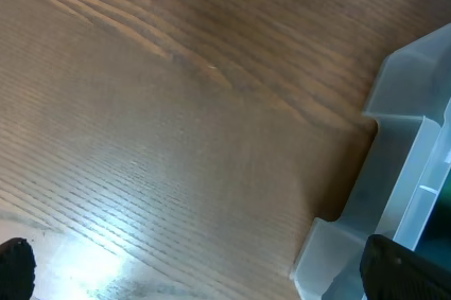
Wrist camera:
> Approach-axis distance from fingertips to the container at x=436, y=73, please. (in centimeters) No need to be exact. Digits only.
17
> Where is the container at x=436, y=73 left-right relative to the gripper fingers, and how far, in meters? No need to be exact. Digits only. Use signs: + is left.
-0.18
